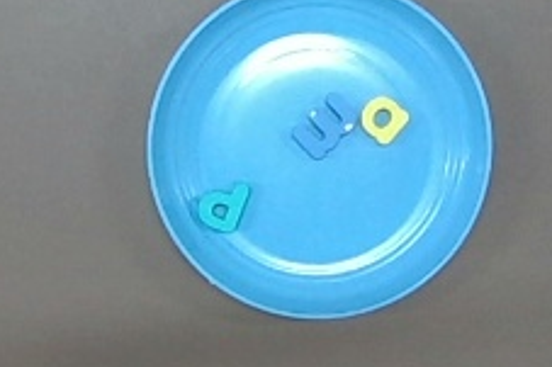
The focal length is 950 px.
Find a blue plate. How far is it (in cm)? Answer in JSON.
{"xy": [319, 125], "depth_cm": 55.4}
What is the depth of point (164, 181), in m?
0.549
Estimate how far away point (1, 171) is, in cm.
56.9
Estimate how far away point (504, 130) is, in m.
0.562
